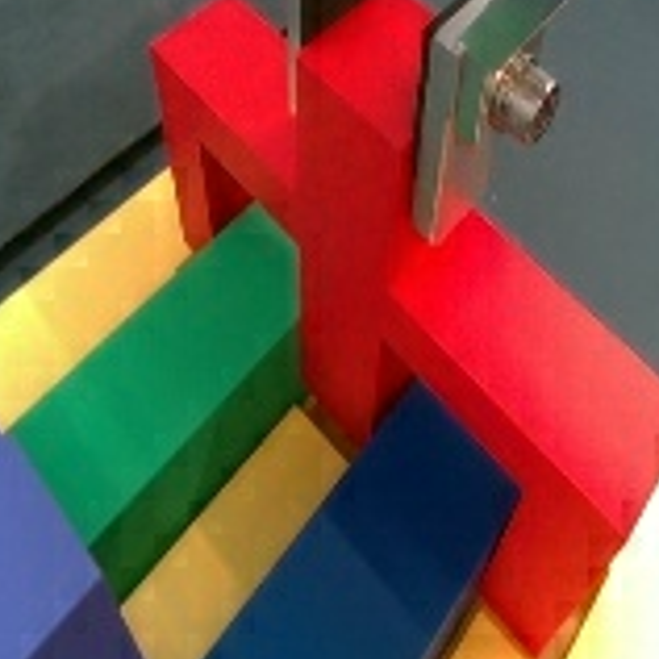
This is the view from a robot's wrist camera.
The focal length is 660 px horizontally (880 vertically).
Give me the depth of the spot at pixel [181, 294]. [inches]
Its depth is about 7.8 inches.

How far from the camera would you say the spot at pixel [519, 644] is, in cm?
I'd estimate 18.1 centimetres.

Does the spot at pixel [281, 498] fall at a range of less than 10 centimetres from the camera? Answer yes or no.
No

